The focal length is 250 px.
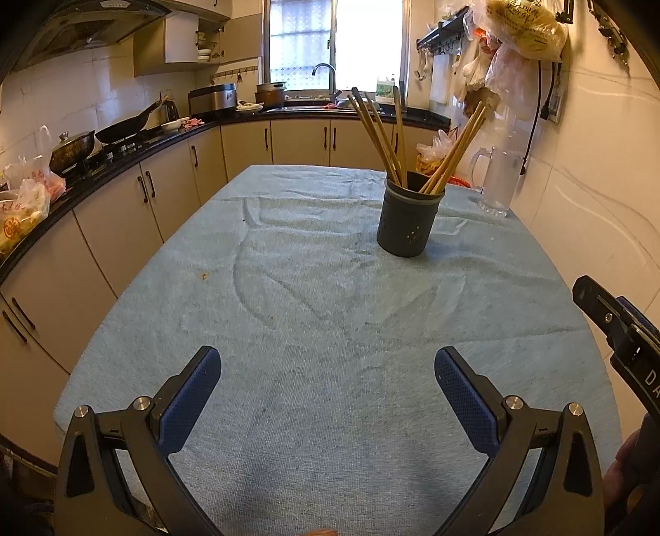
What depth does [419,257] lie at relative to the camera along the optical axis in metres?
0.343

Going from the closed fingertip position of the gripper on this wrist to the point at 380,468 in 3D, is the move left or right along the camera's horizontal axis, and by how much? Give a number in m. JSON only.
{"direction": "right", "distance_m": 0.039}

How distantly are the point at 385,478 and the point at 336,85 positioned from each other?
7.204ft

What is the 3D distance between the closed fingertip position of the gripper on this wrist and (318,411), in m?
0.093

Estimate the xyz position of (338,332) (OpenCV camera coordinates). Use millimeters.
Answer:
(10, 57, 246)

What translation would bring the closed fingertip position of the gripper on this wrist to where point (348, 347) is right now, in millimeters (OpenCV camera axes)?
(19, 35, 102)

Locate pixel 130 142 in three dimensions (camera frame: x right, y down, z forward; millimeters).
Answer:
(-1006, -668, 855)

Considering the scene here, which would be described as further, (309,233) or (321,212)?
(321,212)

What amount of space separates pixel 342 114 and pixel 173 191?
1.016m

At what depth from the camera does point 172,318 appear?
0.244 meters

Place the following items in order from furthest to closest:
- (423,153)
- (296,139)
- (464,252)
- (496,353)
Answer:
1. (296,139)
2. (423,153)
3. (464,252)
4. (496,353)

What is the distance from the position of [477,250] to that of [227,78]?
7.229 feet

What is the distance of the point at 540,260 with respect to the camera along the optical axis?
35.6 centimetres

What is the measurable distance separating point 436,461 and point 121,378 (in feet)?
0.985

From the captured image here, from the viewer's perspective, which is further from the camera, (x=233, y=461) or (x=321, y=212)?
(x=321, y=212)

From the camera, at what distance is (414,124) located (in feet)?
3.995

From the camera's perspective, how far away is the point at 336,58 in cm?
144.5

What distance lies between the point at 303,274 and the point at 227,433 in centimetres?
19.9

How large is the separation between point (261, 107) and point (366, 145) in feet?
2.443

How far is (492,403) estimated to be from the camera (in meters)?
0.065

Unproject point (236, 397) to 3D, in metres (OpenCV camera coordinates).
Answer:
(-0.078, 0.104, 0.187)

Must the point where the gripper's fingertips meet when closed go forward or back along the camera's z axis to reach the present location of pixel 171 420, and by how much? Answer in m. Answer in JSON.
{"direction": "back", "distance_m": 0.069}

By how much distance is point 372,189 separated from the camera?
1.677 feet

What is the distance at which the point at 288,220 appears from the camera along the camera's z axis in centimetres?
40.2

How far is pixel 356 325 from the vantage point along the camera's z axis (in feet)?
0.829

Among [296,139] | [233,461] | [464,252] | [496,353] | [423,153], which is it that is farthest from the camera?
[296,139]

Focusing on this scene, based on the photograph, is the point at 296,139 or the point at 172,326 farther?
the point at 296,139
